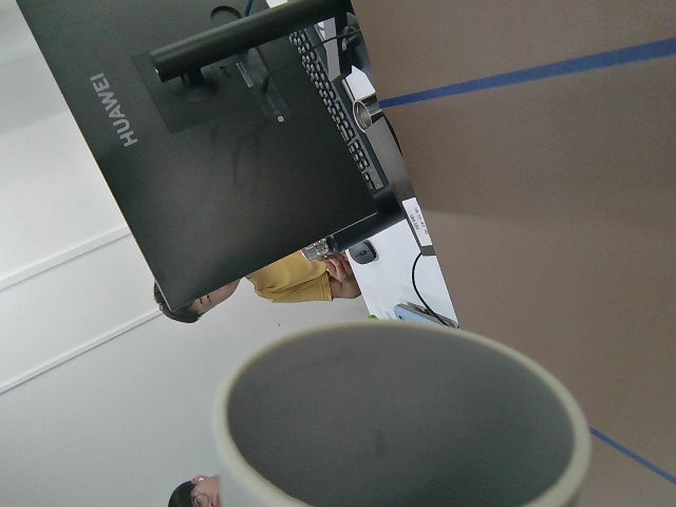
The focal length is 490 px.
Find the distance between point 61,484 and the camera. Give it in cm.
Depth: 238 cm.
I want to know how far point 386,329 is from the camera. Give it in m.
The camera is 0.15 m from point 386,329.
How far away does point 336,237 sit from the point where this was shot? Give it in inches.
Estimated at 32 in.
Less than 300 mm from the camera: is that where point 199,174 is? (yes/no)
No.
